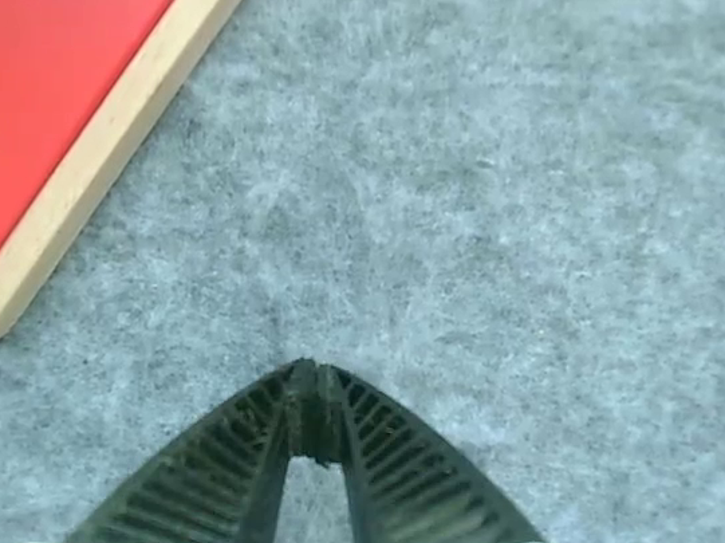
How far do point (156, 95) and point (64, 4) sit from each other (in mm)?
32

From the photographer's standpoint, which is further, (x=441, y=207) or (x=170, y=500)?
(x=441, y=207)

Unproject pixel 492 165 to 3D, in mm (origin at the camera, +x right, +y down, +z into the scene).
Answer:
(31, -25, 144)

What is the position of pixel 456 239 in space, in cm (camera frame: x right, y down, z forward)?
(2.2, -0.8, 14.4)

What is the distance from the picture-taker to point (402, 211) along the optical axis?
0.475 feet

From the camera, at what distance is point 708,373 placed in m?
0.138

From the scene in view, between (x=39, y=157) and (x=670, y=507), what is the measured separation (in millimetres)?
165

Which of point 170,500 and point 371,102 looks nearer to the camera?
point 170,500

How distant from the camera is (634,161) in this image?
0.467 ft

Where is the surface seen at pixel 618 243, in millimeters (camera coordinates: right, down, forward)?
(59, -7, 141)

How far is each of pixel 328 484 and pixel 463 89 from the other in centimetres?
9.9

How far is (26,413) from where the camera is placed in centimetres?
14.8

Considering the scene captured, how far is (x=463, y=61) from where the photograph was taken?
14.7 centimetres

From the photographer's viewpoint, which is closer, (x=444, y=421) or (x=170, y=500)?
(x=170, y=500)

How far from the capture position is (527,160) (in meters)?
0.144

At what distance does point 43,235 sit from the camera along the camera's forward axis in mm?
142

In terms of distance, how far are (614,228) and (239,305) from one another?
90 mm

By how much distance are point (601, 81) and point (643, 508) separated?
99 millimetres

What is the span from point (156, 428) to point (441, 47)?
0.378 ft

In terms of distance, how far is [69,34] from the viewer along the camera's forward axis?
0.145m

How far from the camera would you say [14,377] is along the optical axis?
0.149 meters
